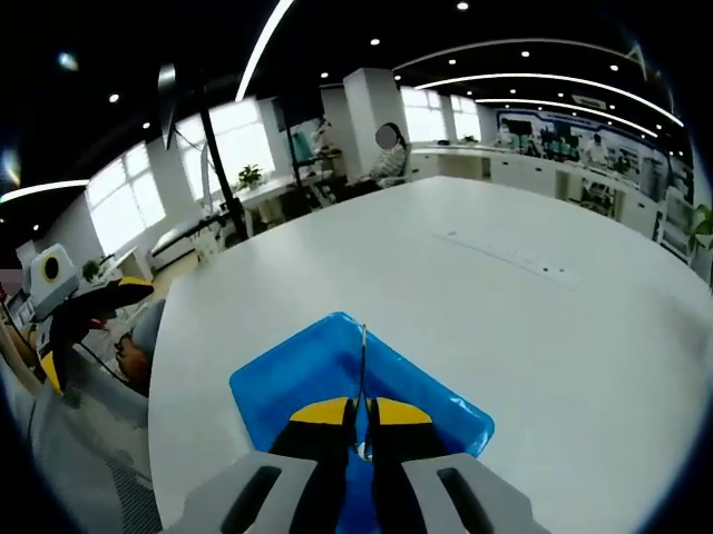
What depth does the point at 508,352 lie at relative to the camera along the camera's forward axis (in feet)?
0.646

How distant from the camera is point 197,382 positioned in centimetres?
22.6

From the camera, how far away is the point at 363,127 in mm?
3267

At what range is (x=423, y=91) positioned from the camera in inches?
153.07

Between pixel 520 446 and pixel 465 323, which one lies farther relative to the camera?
pixel 465 323

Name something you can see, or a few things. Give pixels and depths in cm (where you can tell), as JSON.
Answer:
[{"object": "tweezers", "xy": [362, 361]}, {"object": "container", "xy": [280, 384], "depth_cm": 19.5}]

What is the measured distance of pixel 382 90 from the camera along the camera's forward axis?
284.8 centimetres

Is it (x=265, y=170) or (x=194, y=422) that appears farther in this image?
(x=265, y=170)

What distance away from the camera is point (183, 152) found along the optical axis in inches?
103.16

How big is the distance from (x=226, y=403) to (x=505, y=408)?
0.273 metres

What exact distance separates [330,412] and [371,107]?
13.155 ft

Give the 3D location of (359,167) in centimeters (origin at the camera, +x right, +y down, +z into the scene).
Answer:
(-1.0, -231.0, 420.9)

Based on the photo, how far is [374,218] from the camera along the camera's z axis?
1.935 feet

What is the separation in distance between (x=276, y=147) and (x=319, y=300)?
4.282 m

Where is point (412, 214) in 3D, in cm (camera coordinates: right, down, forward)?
(13.6, -18.1, 57.4)

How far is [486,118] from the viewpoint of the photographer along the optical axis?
15.263ft

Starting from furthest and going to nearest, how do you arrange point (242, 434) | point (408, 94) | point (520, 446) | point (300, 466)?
point (408, 94) → point (242, 434) → point (520, 446) → point (300, 466)

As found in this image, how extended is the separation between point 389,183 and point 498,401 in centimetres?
211.9
